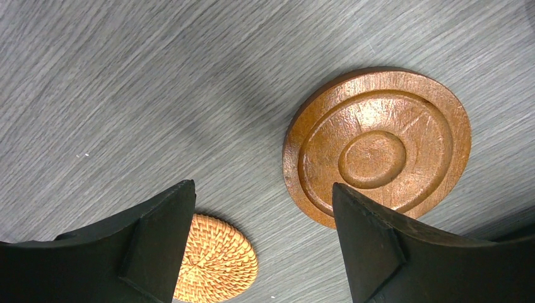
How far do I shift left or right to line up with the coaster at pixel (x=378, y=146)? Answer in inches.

3 inches to the right

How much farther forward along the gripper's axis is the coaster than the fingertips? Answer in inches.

approximately 1 inch

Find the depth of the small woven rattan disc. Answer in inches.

approximately 8 inches

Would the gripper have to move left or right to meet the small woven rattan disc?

left

